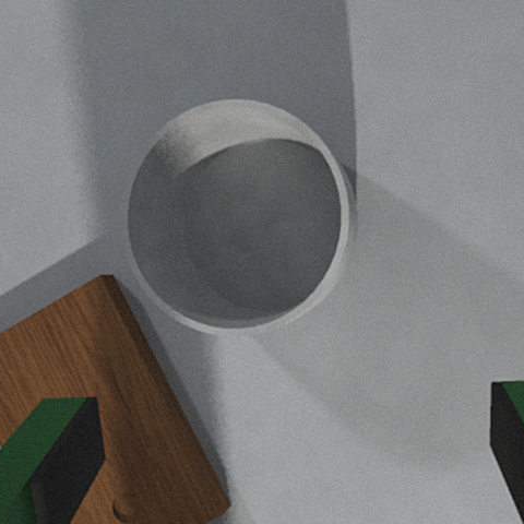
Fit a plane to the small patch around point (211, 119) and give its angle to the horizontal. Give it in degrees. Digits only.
89
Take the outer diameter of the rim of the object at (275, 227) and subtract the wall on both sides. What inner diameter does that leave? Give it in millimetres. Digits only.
128
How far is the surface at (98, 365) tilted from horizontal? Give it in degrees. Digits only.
0
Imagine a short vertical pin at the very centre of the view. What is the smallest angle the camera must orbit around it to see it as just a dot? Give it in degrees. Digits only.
15
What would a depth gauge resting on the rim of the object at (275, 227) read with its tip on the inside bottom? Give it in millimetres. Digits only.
75
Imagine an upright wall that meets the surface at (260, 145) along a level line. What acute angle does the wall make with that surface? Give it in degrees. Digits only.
89
